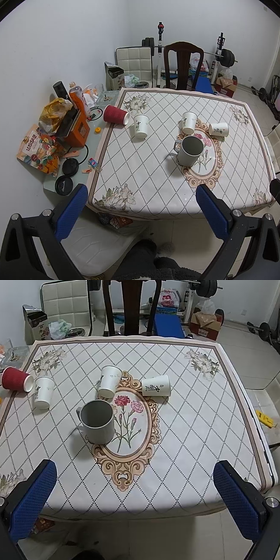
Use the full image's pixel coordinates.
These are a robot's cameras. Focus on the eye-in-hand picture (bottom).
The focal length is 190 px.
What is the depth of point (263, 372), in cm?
185.6
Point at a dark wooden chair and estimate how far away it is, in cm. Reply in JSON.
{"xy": [131, 300], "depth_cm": 119.5}
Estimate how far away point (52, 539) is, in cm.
57.3
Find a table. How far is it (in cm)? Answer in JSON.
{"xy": [197, 444], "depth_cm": 51.1}
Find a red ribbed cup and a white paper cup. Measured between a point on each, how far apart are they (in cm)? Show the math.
Red ribbed cup: at (17, 380), depth ≈ 55.4 cm
White paper cup: at (155, 385), depth ≈ 56.5 cm
Gap across the image ≈ 46.6 cm
Depth gap = 56.5 - 55.4 = 1.1 cm
Total distance = √(gap across the image² + depth gap²) = √(46.6² + 1.1²) = 46.6 cm
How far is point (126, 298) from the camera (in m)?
1.18
